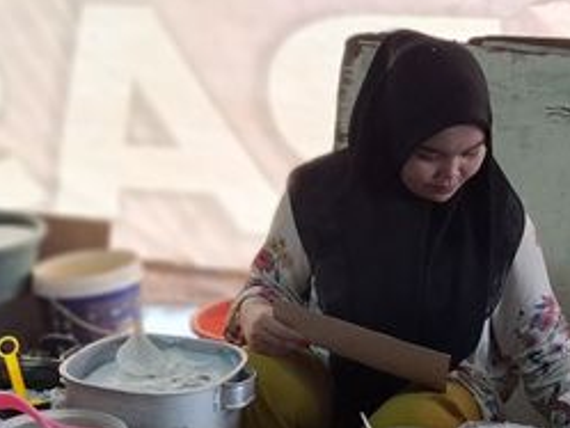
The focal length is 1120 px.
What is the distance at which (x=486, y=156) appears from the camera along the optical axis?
2.37 meters

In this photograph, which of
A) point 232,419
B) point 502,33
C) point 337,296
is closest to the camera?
point 232,419

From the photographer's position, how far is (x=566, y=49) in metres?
2.69

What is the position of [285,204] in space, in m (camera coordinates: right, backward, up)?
(0.00, -2.55, 0.02)

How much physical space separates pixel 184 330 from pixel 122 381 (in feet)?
6.27

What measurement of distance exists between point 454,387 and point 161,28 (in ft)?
6.43

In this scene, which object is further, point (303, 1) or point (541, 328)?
point (303, 1)

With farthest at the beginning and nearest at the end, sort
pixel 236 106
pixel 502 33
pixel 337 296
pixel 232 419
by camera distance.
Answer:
pixel 236 106 > pixel 502 33 > pixel 337 296 > pixel 232 419

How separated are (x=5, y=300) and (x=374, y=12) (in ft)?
5.60

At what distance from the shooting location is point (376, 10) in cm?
343

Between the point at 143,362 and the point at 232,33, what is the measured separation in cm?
189

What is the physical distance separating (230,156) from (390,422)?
1.75 meters

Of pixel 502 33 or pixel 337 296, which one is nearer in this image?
pixel 337 296

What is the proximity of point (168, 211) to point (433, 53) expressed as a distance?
6.56ft

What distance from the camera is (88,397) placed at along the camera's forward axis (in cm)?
197

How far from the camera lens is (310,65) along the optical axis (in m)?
3.60

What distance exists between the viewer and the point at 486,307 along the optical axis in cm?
241

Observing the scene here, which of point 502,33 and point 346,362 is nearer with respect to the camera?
point 346,362

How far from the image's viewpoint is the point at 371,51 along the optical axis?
2875 mm

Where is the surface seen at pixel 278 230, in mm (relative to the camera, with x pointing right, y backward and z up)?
(-12, -2543, -36)

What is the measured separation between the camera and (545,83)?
8.88ft

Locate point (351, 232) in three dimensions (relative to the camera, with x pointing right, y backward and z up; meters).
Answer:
(0.15, -2.43, -0.04)

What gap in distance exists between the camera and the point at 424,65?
7.31ft
